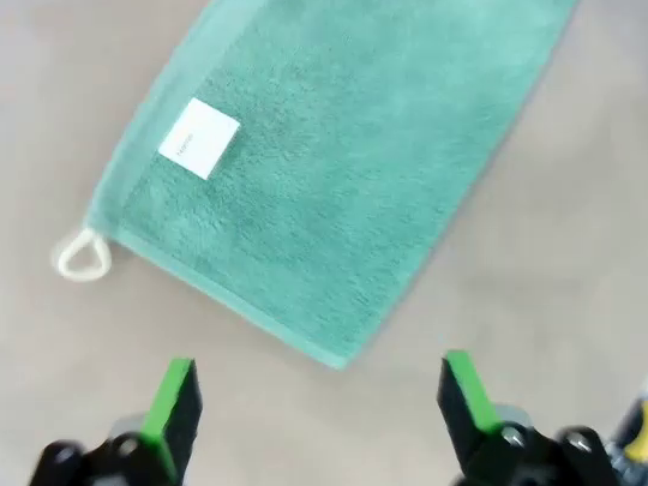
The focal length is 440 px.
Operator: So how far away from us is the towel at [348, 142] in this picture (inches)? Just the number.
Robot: 8.7
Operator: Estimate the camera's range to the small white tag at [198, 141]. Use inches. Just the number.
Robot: 8.3
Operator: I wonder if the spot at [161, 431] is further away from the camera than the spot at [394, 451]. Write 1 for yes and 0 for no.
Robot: 0
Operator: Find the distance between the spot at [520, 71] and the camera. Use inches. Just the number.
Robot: 9.0
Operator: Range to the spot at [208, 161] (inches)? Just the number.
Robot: 8.4
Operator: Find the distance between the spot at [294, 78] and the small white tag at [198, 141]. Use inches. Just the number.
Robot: 2.3
